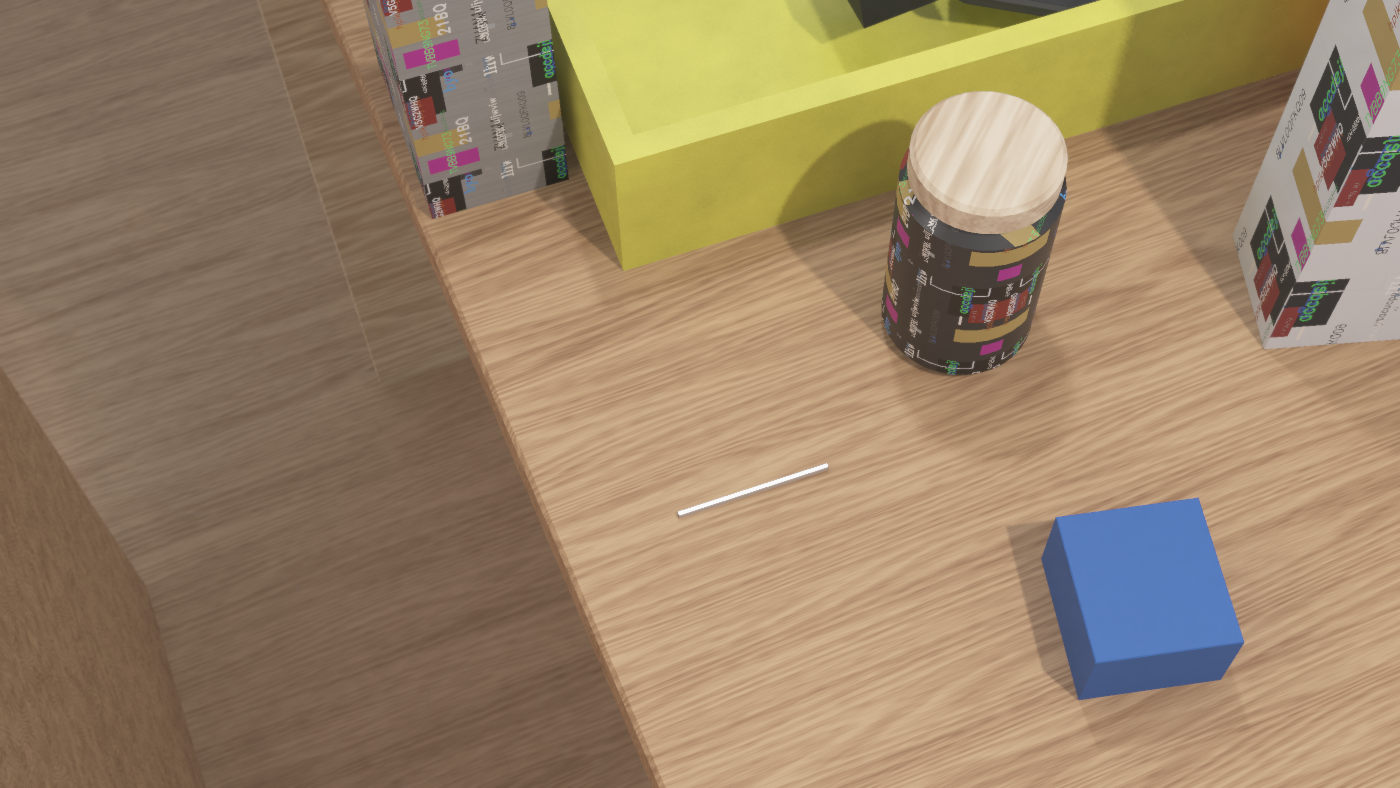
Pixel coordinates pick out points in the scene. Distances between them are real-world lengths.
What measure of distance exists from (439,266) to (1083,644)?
0.319 m

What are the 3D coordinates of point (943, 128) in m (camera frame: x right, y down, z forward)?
(0.091, -0.099, 0.683)

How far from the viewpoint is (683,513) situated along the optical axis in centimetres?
73.0

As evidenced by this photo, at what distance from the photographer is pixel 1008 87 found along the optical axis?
0.777 meters

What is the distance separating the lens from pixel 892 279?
0.737 metres

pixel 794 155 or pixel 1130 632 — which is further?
pixel 794 155

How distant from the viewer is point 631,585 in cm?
71.8

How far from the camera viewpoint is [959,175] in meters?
0.672

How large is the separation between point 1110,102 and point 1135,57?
0.028 m

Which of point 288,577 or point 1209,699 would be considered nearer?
point 1209,699

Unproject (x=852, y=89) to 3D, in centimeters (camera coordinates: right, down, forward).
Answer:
(6.2, -12.4, 74.6)

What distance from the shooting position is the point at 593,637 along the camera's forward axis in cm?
71.7

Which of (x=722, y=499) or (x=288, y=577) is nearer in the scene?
(x=722, y=499)

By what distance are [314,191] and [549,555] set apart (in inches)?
20.36

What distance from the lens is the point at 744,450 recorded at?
2.452 feet

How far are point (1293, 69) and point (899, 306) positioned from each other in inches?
9.74

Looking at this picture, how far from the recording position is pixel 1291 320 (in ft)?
2.459
